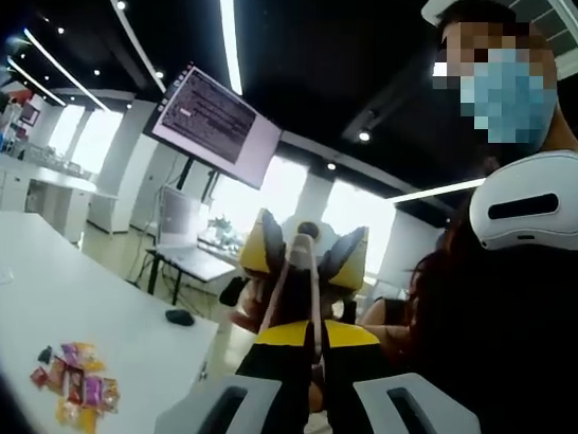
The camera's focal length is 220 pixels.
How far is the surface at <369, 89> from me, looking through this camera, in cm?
216.5 cm
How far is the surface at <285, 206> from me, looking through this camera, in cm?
454.9 cm
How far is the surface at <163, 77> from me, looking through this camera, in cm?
266.7 cm
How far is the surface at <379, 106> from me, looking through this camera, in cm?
236.5 cm
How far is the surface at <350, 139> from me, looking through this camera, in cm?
329.6 cm
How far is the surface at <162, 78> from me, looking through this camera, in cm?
266.8 cm
